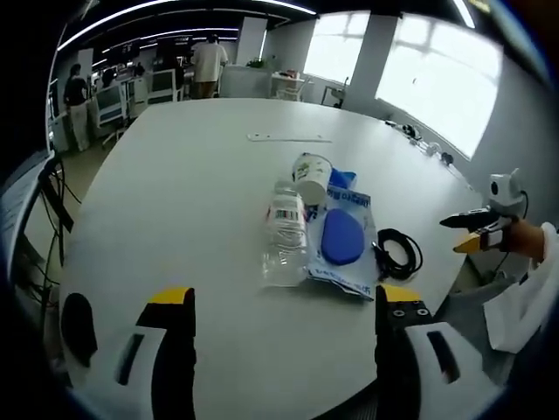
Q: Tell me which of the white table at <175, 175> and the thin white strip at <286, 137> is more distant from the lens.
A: The thin white strip.
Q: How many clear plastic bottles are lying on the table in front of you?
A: One
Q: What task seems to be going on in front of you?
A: Picking up or clearing tabletop items
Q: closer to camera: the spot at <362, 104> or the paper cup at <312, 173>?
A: The paper cup at <312, 173>.
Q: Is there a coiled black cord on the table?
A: Yes, a coiled black cord is lying on the right side of the table.
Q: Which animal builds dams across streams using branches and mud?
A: Beavers build dams across streams using branches and mud.
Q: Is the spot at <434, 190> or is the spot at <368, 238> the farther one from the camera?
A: The spot at <434, 190>.
